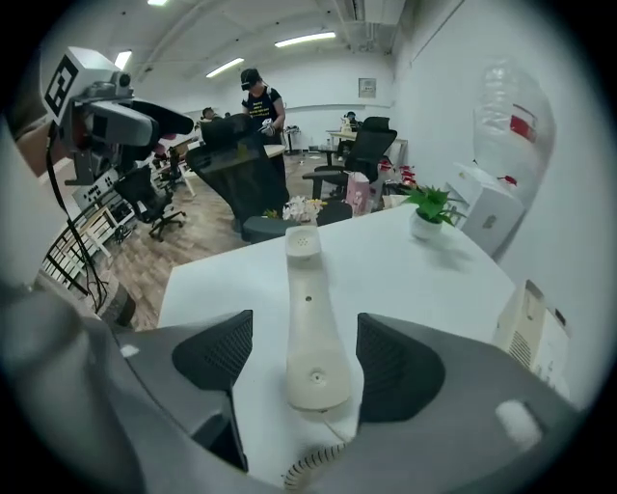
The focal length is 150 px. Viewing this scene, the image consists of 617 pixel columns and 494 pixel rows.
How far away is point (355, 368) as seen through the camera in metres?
0.12

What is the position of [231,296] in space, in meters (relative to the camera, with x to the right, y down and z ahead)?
(-0.103, 0.076, 0.184)

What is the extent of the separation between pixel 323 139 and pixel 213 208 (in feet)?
12.30

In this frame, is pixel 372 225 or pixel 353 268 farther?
pixel 372 225

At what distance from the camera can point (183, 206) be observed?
2063 mm

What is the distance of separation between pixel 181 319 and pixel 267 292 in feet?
0.45

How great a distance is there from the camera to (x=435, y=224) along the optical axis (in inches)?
7.64

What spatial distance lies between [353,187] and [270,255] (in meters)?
1.01

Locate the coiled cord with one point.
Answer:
(306, 469)

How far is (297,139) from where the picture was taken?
4.06m

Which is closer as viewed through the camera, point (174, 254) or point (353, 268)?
point (353, 268)

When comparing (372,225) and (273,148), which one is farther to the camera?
(273,148)

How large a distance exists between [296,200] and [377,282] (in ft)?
1.91

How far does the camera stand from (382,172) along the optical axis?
55.03 inches

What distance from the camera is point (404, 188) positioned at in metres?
0.96

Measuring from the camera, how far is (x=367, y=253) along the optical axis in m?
0.22

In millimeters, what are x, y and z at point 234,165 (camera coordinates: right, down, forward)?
(-415, -447, 745)

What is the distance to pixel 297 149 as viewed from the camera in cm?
427.9
